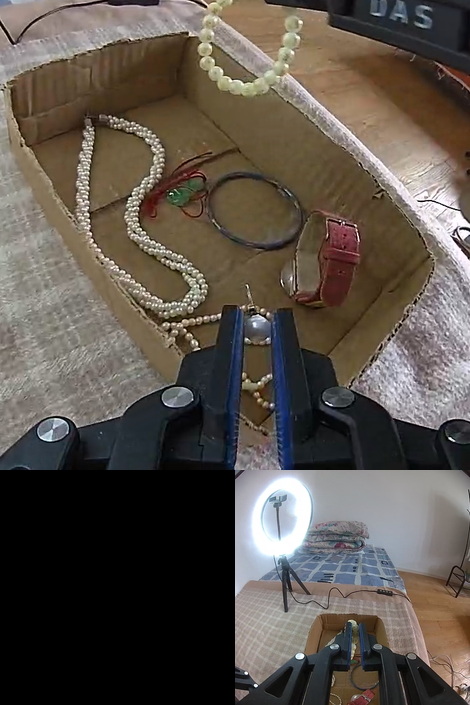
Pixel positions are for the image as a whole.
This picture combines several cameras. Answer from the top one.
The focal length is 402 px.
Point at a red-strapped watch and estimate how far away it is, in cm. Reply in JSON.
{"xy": [324, 258], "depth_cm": 21.4}
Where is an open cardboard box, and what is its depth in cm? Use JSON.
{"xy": [353, 199], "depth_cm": 27.4}
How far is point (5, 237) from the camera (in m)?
0.21
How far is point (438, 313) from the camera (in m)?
0.29
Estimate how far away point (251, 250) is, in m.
0.26
